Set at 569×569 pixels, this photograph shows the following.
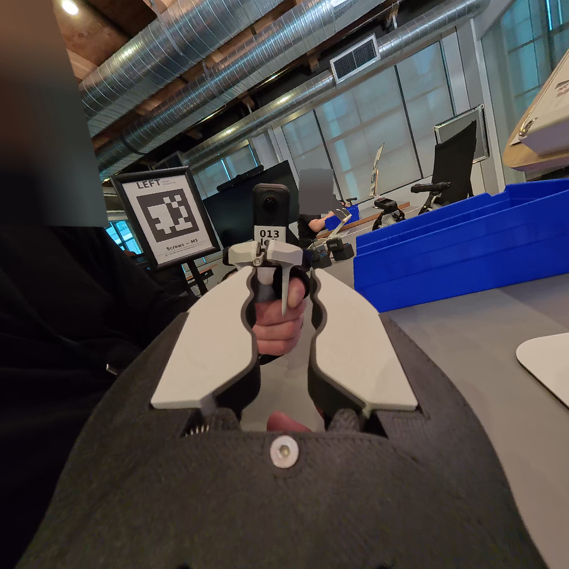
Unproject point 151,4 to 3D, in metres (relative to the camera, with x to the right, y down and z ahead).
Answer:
(-1.226, -2.591, 2.207)

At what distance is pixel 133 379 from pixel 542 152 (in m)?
0.267

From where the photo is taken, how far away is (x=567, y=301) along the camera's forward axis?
251 mm

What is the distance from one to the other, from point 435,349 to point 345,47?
5.466 meters

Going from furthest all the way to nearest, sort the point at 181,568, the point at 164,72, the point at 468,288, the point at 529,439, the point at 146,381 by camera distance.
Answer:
the point at 164,72 > the point at 468,288 > the point at 529,439 > the point at 146,381 > the point at 181,568

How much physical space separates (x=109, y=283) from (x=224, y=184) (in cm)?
408.0

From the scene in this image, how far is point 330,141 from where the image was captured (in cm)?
478.4

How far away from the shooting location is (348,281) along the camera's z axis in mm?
623

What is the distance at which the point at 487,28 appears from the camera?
3.390 metres

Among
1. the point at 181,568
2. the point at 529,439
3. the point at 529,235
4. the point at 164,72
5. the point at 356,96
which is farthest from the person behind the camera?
the point at 356,96

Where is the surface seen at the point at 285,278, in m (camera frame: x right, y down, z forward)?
(0.001, -0.005, 0.191)

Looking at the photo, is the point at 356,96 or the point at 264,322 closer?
the point at 264,322

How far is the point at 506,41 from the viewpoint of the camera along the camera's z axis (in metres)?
3.656

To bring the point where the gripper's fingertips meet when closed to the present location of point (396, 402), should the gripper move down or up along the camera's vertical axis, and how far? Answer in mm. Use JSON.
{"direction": "down", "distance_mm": 39}

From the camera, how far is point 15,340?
207 millimetres

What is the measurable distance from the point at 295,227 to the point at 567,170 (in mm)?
4510

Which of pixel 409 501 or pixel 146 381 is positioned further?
pixel 146 381

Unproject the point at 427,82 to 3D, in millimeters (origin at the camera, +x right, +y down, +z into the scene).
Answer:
(2507, -3547, 4186)

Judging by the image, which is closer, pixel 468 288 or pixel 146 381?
pixel 146 381

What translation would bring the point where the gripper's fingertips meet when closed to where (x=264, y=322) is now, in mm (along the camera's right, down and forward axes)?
(-21, 46, 96)

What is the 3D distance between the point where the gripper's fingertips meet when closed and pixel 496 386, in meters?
0.198

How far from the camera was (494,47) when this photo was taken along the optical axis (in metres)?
3.650

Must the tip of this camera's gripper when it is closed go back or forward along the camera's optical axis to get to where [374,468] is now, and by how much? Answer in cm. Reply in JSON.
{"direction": "back", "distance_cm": 9.7}

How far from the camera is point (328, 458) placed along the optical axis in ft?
0.161

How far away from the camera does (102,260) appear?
349mm

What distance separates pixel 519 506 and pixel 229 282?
189 mm

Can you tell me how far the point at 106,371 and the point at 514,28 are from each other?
6348 mm
